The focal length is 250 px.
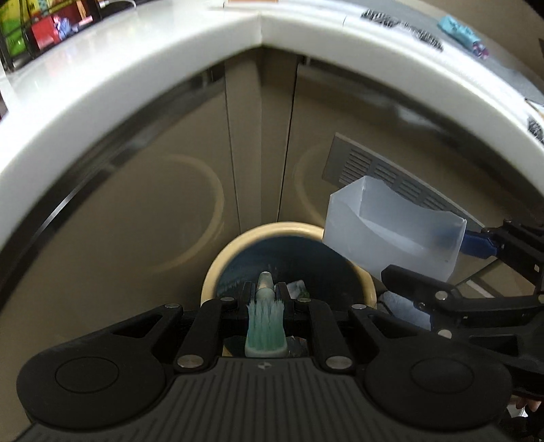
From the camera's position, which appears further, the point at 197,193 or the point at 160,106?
the point at 197,193

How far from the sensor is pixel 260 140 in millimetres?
370

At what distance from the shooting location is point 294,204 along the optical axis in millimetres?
447

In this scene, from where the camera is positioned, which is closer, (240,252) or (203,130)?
(203,130)

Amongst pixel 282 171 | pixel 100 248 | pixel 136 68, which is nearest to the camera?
pixel 136 68

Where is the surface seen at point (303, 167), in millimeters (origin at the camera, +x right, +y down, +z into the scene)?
(53, -89, 364)

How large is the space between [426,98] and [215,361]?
24.3 centimetres

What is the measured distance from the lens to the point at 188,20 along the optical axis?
19.4 cm

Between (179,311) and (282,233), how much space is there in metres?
0.340

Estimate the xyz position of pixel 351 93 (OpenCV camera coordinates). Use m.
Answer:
(0.087, -0.140, 0.230)

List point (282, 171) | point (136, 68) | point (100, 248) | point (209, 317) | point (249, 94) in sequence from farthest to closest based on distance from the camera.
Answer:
point (282, 171), point (249, 94), point (100, 248), point (136, 68), point (209, 317)

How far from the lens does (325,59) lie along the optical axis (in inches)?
7.94

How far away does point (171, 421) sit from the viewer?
3.8 cm

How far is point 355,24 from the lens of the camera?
0.555 ft

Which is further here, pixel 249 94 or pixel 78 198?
pixel 249 94

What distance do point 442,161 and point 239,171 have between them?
0.888 feet

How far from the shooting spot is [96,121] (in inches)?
5.13

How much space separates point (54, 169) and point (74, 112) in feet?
0.125

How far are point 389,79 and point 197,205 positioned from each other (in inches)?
10.13

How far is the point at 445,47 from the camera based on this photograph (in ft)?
0.491

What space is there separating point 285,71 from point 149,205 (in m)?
0.209

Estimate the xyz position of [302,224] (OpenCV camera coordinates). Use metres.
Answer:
(0.059, -0.006, 0.429)

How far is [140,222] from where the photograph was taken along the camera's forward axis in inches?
9.09
